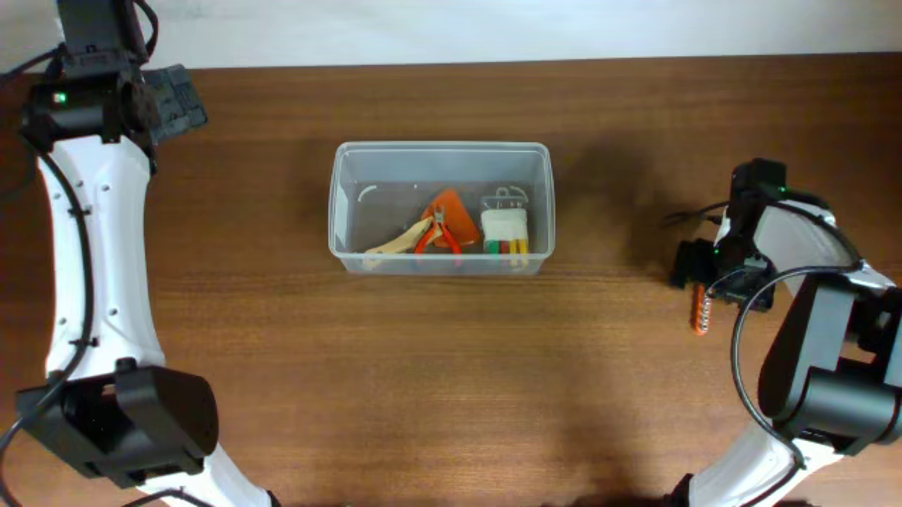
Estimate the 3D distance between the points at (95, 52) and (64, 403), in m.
0.283
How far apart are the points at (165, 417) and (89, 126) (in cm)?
22.2
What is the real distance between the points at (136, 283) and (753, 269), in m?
0.673
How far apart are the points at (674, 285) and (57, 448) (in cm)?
72.6
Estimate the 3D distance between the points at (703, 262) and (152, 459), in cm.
69.0
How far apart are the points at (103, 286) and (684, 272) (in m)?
0.707
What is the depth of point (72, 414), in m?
0.465
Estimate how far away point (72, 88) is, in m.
0.486
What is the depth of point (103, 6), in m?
0.527
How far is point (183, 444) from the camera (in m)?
0.473
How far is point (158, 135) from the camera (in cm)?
66.8
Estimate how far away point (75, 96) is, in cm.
48.4
